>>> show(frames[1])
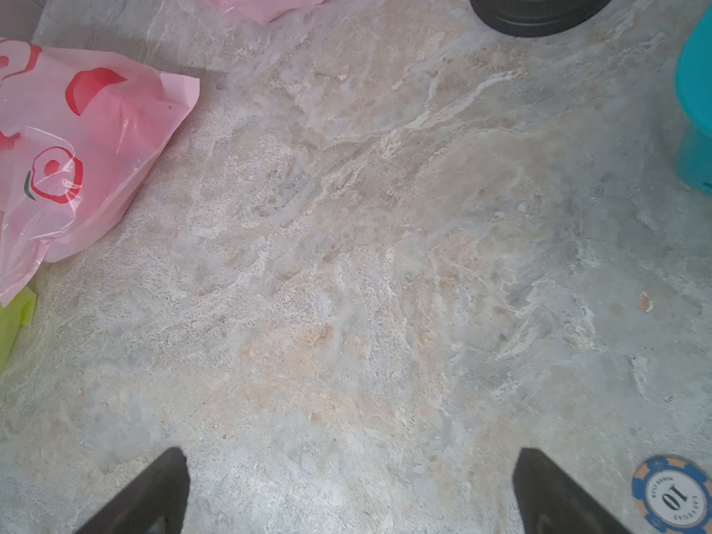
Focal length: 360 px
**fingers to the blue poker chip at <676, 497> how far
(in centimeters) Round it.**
Looks like 23 centimetres.

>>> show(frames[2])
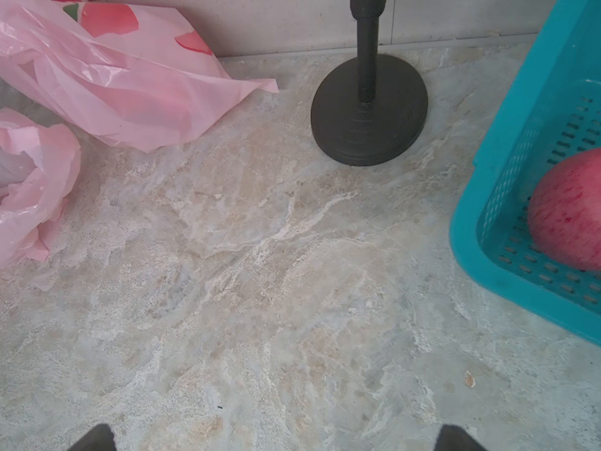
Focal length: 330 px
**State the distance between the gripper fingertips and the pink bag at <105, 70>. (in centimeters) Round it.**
Looks like 32 centimetres.

